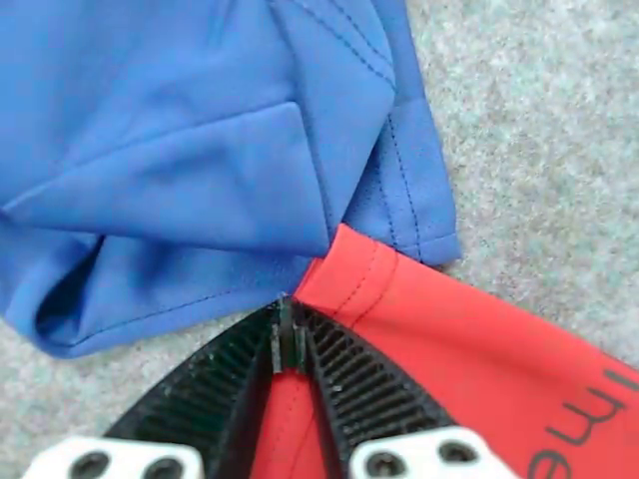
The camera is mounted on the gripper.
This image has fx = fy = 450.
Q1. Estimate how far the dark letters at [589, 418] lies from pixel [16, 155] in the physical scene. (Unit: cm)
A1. 14.8 cm.

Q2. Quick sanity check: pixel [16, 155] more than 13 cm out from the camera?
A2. No.

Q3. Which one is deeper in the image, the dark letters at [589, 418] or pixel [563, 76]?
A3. Pixel [563, 76].

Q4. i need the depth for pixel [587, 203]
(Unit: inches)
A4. 5.4 in.

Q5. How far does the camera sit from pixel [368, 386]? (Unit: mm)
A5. 93 mm.

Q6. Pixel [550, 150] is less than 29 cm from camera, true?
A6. Yes.

